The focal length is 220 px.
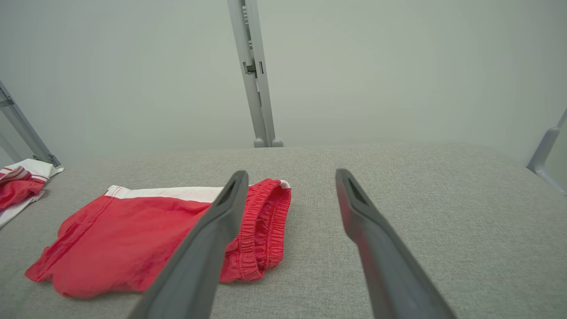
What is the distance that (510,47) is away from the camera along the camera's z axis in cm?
55.5

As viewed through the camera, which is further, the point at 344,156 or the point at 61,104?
the point at 61,104

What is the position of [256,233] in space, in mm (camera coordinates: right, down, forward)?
(-29, 82, 237)

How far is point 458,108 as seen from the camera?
25.85 inches

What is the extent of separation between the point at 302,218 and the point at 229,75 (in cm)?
56.8

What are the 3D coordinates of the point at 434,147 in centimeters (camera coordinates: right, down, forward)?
(28.9, -2.0, 41.4)

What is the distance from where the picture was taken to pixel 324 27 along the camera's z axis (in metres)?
0.58

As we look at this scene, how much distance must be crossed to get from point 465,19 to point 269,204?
69.2 cm

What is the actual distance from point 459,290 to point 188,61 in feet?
2.62

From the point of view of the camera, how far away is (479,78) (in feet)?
1.99

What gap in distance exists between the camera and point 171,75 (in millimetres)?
712

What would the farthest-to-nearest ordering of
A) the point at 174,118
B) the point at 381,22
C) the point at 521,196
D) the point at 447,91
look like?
the point at 174,118
the point at 447,91
the point at 381,22
the point at 521,196

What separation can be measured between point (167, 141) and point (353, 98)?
0.70 m

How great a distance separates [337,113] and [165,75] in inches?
22.90

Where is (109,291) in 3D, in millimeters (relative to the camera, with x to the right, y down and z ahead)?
(-178, 137, 215)

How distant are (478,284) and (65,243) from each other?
0.47 metres

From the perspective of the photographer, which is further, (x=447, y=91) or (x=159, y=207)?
(x=447, y=91)

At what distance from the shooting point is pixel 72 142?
90.7 centimetres

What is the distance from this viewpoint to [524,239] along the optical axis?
230mm

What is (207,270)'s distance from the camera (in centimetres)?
6.4

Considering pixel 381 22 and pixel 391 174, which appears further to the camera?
pixel 381 22

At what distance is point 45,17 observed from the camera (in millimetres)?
647

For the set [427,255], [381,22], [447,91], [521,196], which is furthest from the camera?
[447,91]
